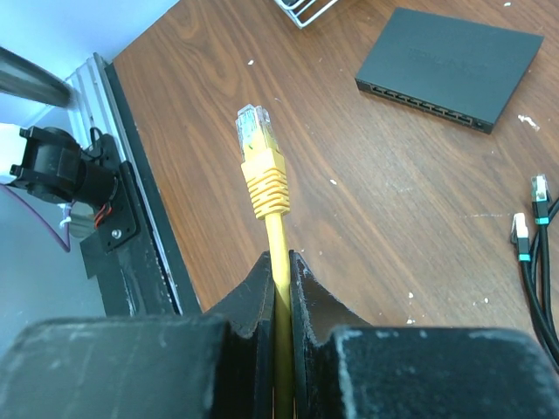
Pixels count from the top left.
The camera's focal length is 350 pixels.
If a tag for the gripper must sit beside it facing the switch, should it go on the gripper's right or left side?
Right.
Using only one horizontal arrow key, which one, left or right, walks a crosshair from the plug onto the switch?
Right.
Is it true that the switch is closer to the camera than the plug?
No.
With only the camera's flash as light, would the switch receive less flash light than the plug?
Yes.
